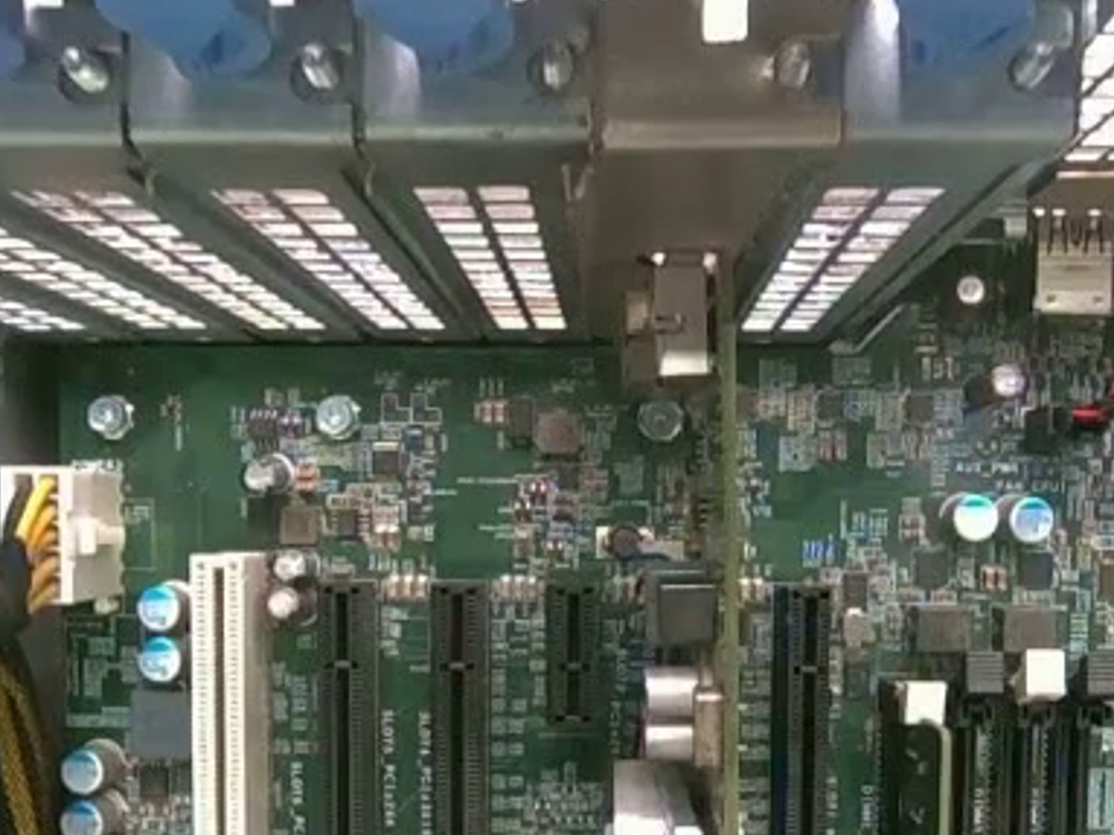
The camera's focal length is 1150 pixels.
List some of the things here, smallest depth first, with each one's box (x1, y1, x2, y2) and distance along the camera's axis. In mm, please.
1. silver capacitor: [939, 492, 1001, 544]; 199 mm
2. black PCIe slot: [544, 582, 602, 724]; 201 mm

